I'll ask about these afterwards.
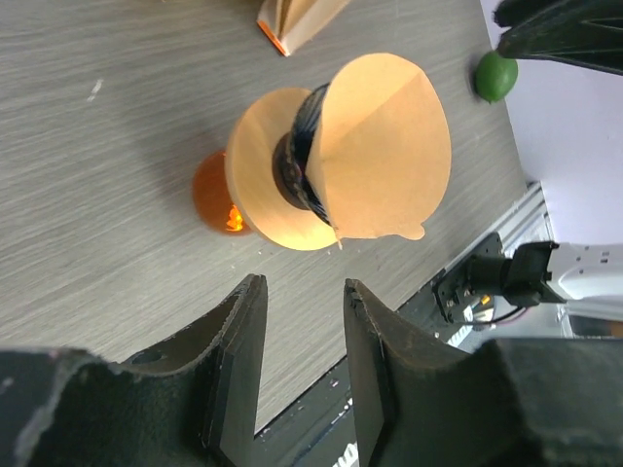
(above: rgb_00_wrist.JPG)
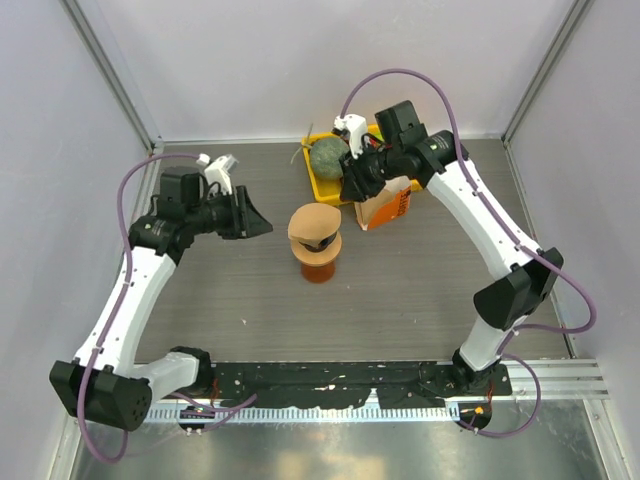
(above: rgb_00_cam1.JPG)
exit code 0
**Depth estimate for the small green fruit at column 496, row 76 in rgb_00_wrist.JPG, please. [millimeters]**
624 millimetres

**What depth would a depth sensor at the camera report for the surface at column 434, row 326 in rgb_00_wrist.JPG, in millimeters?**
586 millimetres

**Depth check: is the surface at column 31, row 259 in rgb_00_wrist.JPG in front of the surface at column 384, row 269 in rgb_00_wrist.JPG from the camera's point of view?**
yep

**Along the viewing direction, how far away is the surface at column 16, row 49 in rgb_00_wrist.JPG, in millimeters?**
296 millimetres

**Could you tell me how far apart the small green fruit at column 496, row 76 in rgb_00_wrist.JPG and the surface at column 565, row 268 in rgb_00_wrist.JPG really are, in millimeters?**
334 millimetres

